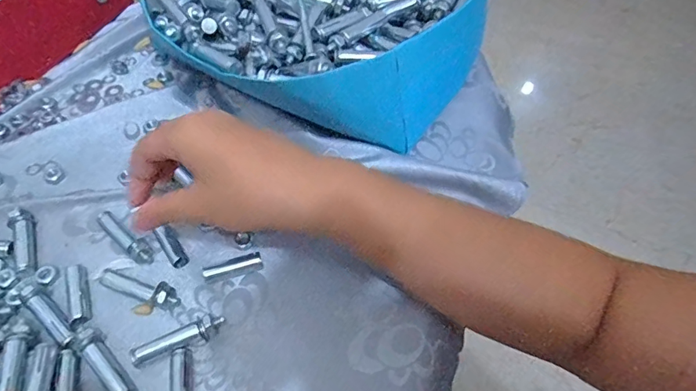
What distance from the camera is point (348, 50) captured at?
1.088 ft

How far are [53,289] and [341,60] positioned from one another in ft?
0.822

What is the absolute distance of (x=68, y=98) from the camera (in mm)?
399

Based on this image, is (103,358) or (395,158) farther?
(395,158)

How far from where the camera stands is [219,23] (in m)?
0.338

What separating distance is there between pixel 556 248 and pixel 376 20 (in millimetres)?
209

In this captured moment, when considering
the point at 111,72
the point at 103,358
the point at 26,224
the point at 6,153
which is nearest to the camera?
the point at 103,358

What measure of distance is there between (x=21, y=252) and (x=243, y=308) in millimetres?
161

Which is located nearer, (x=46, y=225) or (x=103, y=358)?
(x=103, y=358)

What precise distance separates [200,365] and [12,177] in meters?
0.223

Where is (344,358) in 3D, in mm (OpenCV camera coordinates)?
(-3, 97, 278)

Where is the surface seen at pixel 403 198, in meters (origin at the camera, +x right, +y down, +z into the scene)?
(0.032, 0.002, 0.270)

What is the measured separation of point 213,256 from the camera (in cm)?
31.6

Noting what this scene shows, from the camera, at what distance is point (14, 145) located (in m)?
0.362

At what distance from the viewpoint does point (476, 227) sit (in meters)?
0.292

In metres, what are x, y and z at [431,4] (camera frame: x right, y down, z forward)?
(0.065, -0.151, 0.360)

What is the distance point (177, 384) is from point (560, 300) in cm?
22.7

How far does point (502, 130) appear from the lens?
1.374 ft

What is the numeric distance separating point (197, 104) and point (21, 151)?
146 mm

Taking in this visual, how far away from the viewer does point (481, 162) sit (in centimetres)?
37.8

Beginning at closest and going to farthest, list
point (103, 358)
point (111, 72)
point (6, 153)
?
point (103, 358) → point (6, 153) → point (111, 72)

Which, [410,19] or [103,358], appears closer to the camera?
[103,358]

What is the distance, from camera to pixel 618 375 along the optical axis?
28.3 cm
